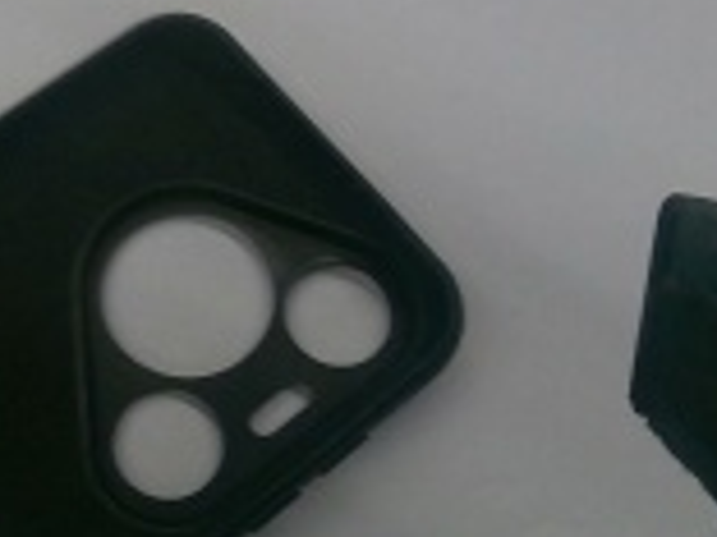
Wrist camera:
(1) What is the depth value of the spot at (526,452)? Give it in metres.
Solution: 0.175
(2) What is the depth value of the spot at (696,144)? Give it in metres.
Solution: 0.199
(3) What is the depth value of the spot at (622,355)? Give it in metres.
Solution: 0.184
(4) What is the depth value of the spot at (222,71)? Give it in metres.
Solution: 0.180
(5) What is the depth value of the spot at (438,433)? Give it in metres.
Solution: 0.173
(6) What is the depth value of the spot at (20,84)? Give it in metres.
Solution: 0.178
